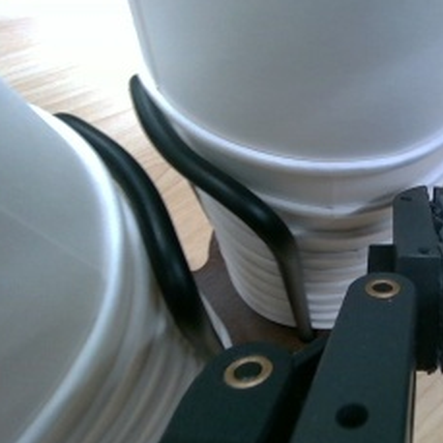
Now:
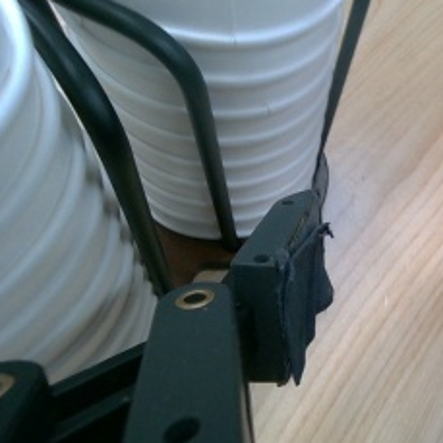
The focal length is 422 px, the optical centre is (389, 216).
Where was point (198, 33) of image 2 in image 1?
[292, 203]
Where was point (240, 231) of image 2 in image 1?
[318, 324]
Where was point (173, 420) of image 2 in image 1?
on the gripper
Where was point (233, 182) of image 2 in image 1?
[313, 294]
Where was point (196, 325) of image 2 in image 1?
on the gripper
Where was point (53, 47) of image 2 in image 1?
[152, 227]
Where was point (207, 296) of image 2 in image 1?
on the gripper
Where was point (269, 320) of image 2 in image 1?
on the gripper
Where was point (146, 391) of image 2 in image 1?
on the gripper
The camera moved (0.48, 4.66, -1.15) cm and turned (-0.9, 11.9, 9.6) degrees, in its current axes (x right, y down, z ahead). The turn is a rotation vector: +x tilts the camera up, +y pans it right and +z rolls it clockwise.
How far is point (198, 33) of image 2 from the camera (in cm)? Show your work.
Match in image 1: (292, 203)
Lens distortion: small
With the camera's turn undone = (292, 203) rotated by (0.9, -11.9, -9.6) degrees = (192, 220)
Parallax in y = 220 - 33 = 187 px
Pixels from centre = 220 - 216 = 4 px
Depth = (focal length * move down - pixels from centre * move ahead) / parallax = (422 * 4.66 - 4 * (-1.15)) / 187 = (1966.52 - (-4.6)) / 187 = 1971.12 / 187 = 10.5 cm
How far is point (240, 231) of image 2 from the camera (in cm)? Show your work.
Match in image 1: (318, 324)
Lens distortion: small
With the camera's turn undone = (318, 324) rotated by (0.9, -11.9, -9.6) degrees = (244, 341)
Parallax in y = 341 - 231 = 110 px
Pixels from centre = 341 - 216 = 125 px
Depth = (focal length * move down - pixels from centre * move ahead) / parallax = (422 * 4.66 - 125 * (-1.15)) / 110 = (1966.52 - (-143.75)) / 110 = 2110.27 / 110 = 19.2 cm
